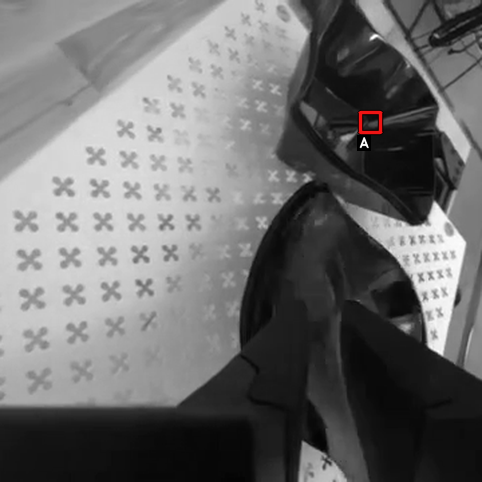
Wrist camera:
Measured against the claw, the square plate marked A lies right.
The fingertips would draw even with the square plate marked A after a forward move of 15.4 cm.
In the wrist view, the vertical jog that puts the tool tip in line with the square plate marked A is 3.3 cm up.
